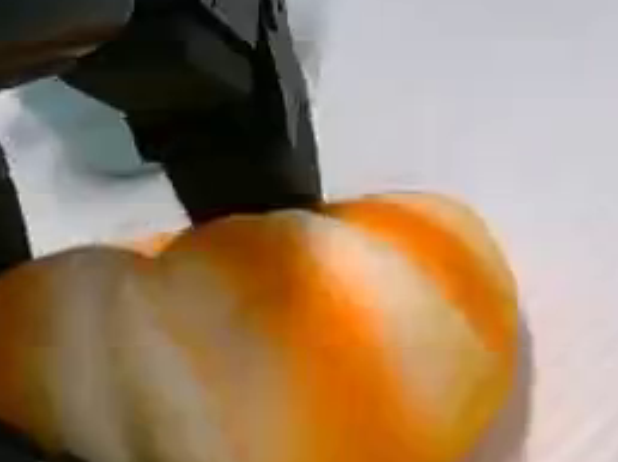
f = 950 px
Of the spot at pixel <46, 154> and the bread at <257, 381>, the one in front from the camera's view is the bread at <257, 381>.
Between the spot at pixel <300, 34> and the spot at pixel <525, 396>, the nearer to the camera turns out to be the spot at pixel <525, 396>.
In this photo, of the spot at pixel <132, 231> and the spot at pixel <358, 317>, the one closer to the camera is the spot at pixel <358, 317>.
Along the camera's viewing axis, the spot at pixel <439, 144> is 211 mm out.
